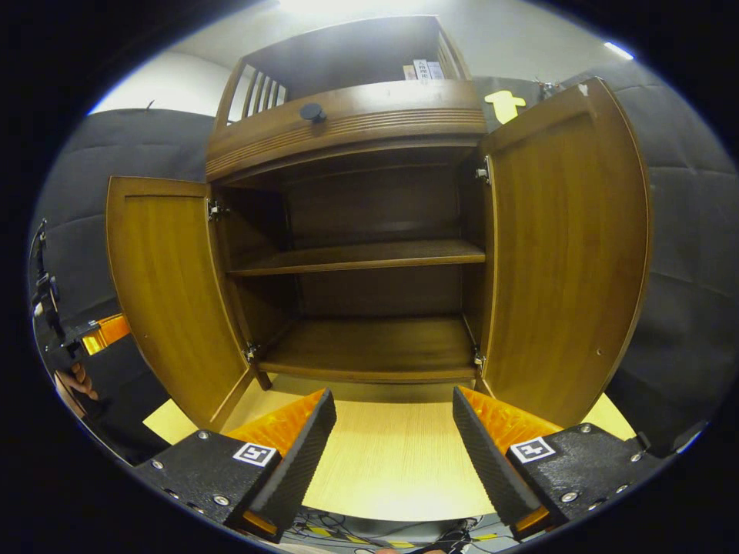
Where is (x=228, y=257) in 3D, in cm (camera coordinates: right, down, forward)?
(-29.4, -4.7, 45.1)

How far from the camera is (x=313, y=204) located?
0.653m

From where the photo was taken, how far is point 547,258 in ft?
0.643

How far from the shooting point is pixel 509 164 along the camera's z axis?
23.3cm

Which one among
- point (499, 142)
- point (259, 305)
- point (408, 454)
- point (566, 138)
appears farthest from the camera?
point (259, 305)

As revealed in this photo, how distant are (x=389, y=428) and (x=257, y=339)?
38.0 centimetres

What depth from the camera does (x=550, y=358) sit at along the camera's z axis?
7.43 inches

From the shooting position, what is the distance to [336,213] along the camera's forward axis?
65.0 centimetres

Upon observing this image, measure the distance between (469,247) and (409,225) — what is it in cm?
23.2

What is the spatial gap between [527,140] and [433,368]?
481 millimetres

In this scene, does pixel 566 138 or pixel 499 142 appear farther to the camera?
pixel 499 142

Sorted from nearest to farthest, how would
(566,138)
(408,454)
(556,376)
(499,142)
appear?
1. (566,138)
2. (556,376)
3. (499,142)
4. (408,454)

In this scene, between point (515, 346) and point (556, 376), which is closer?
point (556, 376)

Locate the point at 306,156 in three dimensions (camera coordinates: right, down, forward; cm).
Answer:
(-10.3, -21.5, 33.9)

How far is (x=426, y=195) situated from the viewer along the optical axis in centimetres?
59.5

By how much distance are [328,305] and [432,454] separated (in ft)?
1.866

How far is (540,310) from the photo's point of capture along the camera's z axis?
0.217 metres

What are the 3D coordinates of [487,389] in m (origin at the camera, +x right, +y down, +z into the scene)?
(0.212, 0.234, 0.368)

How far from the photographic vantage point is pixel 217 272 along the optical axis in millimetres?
420

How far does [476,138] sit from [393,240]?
14.12 inches

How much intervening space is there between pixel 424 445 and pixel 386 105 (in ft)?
2.197

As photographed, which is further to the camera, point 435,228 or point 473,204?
point 435,228

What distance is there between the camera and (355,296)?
0.746m
